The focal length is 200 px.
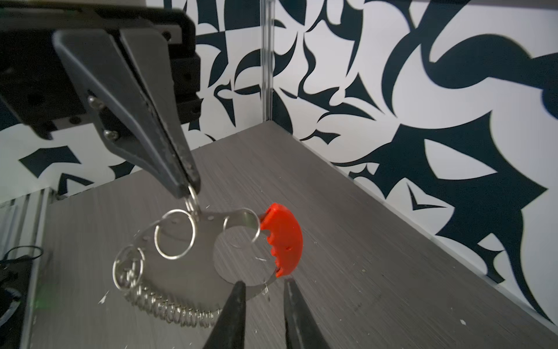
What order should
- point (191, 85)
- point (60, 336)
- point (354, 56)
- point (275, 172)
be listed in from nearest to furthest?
point (191, 85) < point (60, 336) < point (354, 56) < point (275, 172)

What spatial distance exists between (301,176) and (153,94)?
0.501 metres

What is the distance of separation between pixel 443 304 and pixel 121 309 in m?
0.570

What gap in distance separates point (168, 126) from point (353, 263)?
42.0cm

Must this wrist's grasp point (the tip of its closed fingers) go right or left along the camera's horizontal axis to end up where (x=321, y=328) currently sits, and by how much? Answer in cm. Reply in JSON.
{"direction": "right", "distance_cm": 9.3}

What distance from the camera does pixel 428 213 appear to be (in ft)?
1.482

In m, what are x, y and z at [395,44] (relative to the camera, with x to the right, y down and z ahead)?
(0.261, -0.249, 0.393)

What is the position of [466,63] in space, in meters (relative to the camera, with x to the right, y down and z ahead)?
(0.334, -0.176, 0.324)

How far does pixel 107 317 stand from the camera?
33.4 cm

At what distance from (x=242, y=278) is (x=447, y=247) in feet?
1.519

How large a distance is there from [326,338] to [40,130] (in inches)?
15.97

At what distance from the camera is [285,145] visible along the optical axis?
26.73 inches

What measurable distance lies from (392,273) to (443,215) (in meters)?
0.180

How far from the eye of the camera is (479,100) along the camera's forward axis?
1.069ft

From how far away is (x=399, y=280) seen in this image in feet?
1.228

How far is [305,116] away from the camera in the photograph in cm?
67.2

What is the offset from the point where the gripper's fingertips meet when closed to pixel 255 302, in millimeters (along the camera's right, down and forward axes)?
(-18, 159, 255)

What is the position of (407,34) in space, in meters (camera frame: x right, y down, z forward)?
(0.270, -0.254, 0.372)

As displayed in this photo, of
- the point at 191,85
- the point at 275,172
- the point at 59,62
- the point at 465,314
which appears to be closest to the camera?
the point at 59,62

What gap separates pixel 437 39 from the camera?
34.2cm

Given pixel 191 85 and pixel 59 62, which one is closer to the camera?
pixel 59 62

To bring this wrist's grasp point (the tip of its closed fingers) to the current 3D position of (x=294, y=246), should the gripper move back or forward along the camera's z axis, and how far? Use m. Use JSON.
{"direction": "forward", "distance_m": 0.053}

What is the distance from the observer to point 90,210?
487 mm

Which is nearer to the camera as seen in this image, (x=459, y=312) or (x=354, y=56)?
(x=459, y=312)

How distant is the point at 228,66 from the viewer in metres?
0.656

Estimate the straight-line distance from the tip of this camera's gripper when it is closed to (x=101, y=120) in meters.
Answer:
0.118

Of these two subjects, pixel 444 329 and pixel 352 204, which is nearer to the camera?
pixel 444 329
